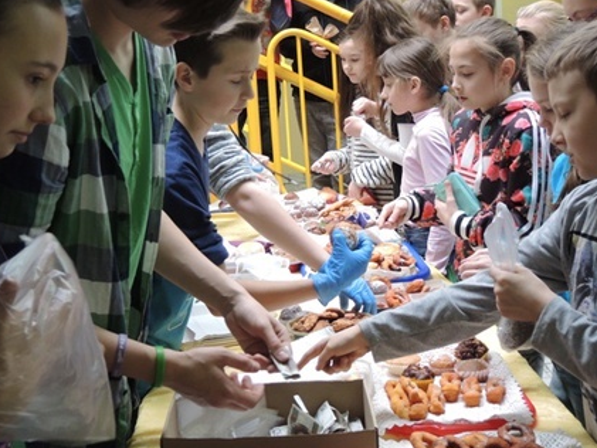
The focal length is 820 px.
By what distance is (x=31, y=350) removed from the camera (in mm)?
887

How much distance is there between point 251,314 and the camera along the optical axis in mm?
1679

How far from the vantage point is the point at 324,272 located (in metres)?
2.05

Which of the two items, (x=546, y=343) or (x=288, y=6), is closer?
(x=546, y=343)

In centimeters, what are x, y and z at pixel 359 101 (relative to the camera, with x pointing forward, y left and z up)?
(431, -32, 65)

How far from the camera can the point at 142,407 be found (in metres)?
1.71

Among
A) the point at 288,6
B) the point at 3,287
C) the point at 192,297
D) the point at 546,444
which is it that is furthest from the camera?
the point at 288,6

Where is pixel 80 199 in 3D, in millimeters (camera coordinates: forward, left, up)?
(1231, 332, 38)

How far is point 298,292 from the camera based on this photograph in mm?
2074

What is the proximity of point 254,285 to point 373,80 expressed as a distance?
2.34m

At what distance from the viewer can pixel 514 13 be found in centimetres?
998

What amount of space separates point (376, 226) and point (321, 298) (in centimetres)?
128

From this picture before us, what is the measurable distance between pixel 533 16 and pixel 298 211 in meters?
1.34

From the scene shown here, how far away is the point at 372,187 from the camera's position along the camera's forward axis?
4110 mm

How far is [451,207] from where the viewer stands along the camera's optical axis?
2730mm

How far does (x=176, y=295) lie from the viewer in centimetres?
187

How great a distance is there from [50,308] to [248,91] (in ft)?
4.35

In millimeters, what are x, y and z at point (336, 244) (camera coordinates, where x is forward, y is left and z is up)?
(2084, -97, -52)

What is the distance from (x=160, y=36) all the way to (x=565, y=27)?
1254mm

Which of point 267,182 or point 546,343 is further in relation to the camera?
point 267,182

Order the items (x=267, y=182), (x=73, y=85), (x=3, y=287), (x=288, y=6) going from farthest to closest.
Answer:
1. (x=288, y=6)
2. (x=267, y=182)
3. (x=73, y=85)
4. (x=3, y=287)

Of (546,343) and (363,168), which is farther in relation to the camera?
(363,168)

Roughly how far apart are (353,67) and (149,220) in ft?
9.69
